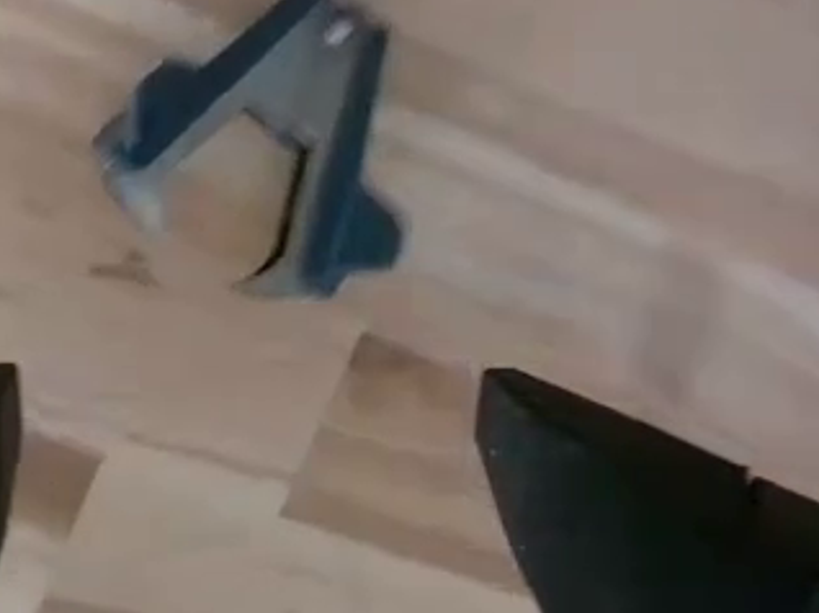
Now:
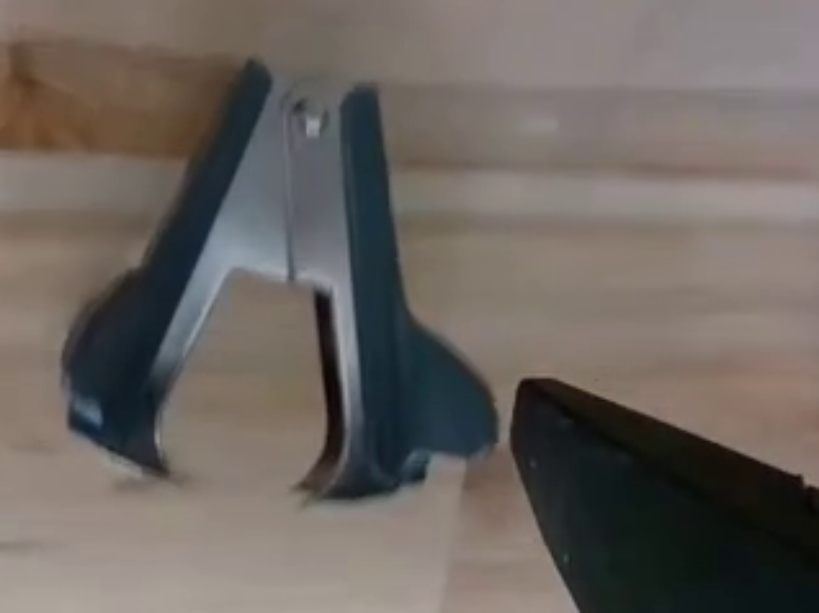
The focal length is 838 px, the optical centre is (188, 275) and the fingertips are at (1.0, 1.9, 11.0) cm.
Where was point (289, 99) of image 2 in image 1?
[329, 15]
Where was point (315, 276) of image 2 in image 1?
[304, 132]
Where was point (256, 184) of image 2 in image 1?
[283, 60]
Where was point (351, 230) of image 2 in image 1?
[340, 117]
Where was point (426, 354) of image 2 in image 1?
[363, 209]
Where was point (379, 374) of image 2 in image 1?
[326, 212]
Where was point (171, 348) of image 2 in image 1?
[178, 149]
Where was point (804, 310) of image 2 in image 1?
[621, 307]
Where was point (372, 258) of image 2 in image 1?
[346, 141]
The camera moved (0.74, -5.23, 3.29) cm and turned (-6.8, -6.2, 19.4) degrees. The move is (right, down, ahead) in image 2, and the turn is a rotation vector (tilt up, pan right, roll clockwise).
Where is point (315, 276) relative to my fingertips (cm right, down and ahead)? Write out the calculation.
Match in image 1: (304, 132)
Lens distortion: small
Without the rotation = (304, 132) rotated by (6.8, 6.2, -19.4) degrees = (327, -23)
Disparity in y = -23 - 276 = -299 px
Pixels from centre = -23 - 275 = -298 px
Depth = (focal length · move down - pixels from centre · move ahead) / disparity = (838 · (-5.23) - (-298) · 3.29) / (-299) = (-4382.74 - (-980.42)) / (-299) = -3402.32 / (-299) = 11.4 cm
Right of the camera = (x - centre x) · depth / focal length = (315 - 188) · 11.4 / 838 = 1.7 cm
Down from the camera = (y - centre y) · depth / focal length = (276 - 275) · 11.4 / 838 = 0.0 cm
Offset = (right, down, depth) - fingertips = (1.7, 0.0, 11.4) - (1.0, 1.9, 11.0) = (0.7, -1.9, 0.4) cm
Between the fingers? maybe
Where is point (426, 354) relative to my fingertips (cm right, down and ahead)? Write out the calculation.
Match in image 1: (363, 209)
Lens distortion: small
Without the rotation = (363, 209) rotated by (6.8, 6.2, -19.4) degrees = (412, 33)
Disparity in y = 33 - 354 = -321 px
Pixels from centre = 33 - 275 = -242 px
Depth = (focal length · move down - pixels from centre · move ahead) / disparity = (838 · (-5.23) - (-242) · 3.29) / (-321) = (-4382.74 - (-796.18)) / (-321) = -3586.56 / (-321) = 11.2 cm
Right of the camera = (x - centre x) · depth / focal length = (426 - 188) · 11.2 / 838 = 3.2 cm
Down from the camera = (y - centre y) · depth / focal length = (354 - 275) · 11.2 / 838 = 1.1 cm
Offset = (right, down, depth) - fingertips = (3.2, 1.1, 11.2) - (1.0, 1.9, 11.0) = (2.2, -0.8, 0.2) cm
Between the fingers? maybe
